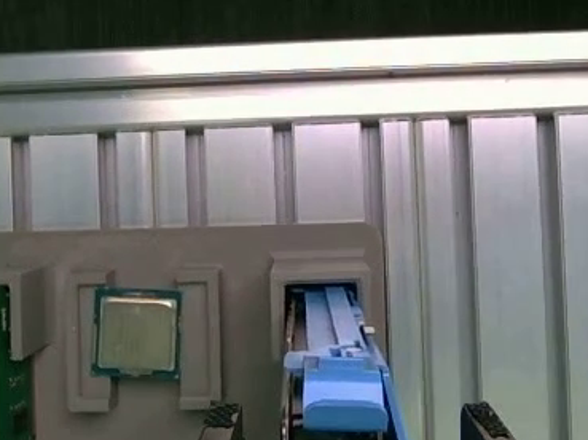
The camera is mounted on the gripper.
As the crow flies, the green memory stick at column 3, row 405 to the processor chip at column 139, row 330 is 2.3 inches.
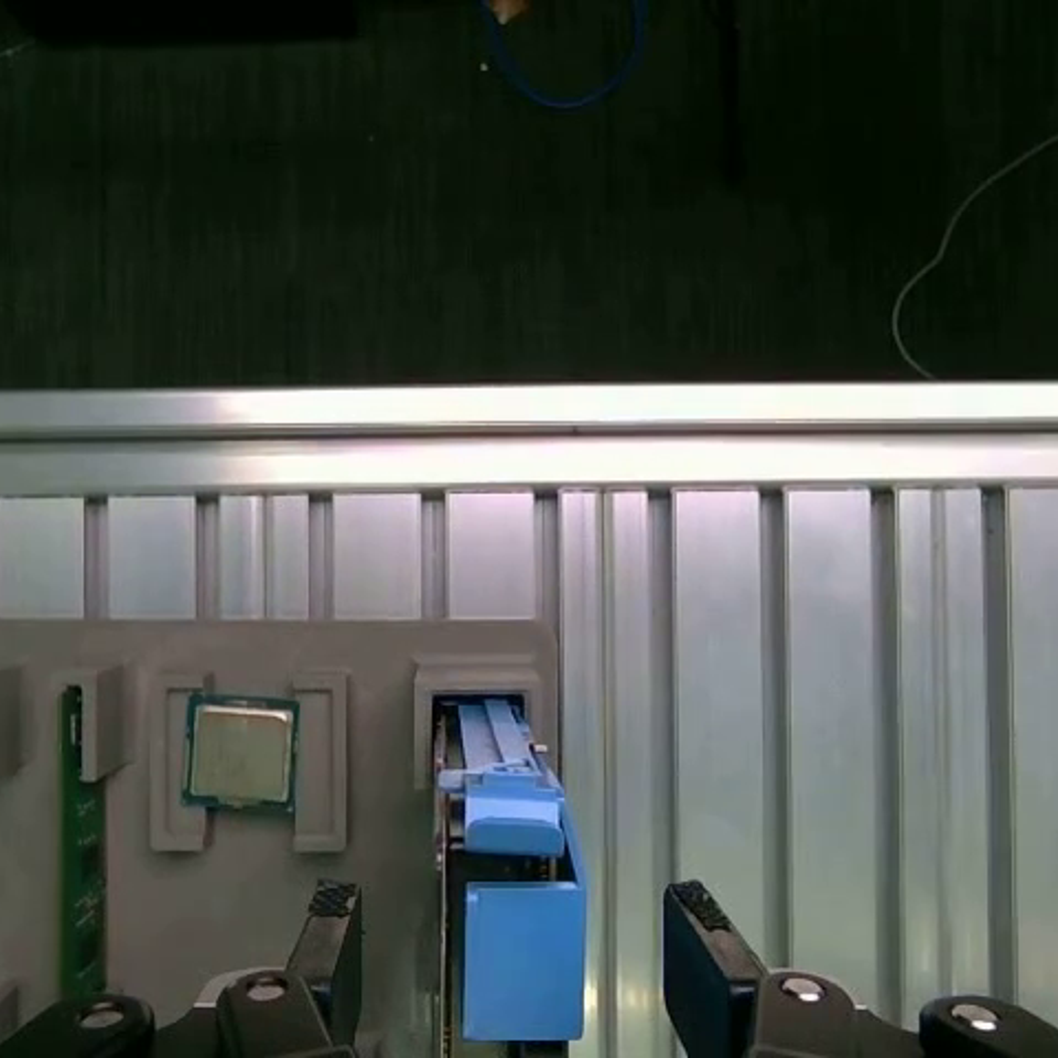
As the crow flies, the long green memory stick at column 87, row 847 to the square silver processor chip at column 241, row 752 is 2.3 inches.
